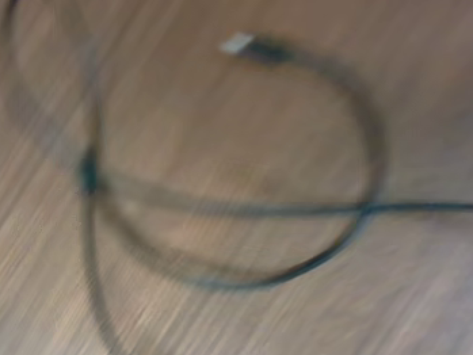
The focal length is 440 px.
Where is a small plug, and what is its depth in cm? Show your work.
Pixel: (251, 46)
Edge pixels: (227, 40), (290, 58)
Apparent size = sqrt((290 - 227)^2 + (58 - 40)^2) = 66 px
Actual size: about 3.9 cm
Distance from the camera = focal length * actual size / apparent size = 440 * 3.9 / 66 = 26.0 cm
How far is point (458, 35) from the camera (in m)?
0.21
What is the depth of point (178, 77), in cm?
26.4
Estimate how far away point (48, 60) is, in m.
0.31
